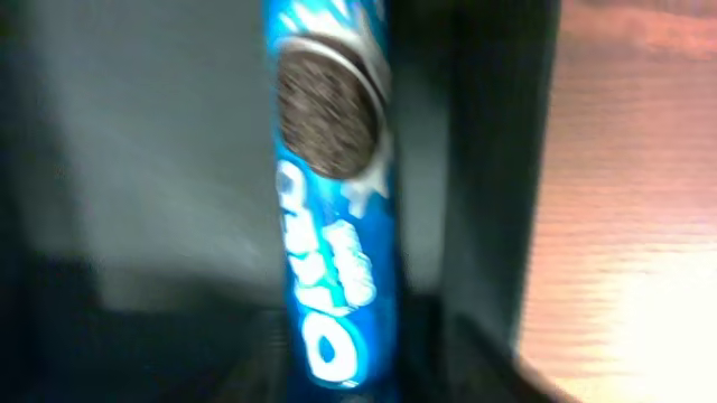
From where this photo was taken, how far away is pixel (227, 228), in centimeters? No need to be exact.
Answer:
17 cm.
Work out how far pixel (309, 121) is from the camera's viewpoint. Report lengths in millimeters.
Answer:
108 mm.
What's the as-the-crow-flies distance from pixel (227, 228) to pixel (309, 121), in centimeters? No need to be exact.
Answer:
8 cm.
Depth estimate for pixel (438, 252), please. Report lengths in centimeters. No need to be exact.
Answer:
18 cm.
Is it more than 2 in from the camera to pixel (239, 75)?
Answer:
Yes.
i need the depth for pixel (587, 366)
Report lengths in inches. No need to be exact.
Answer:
8 in.
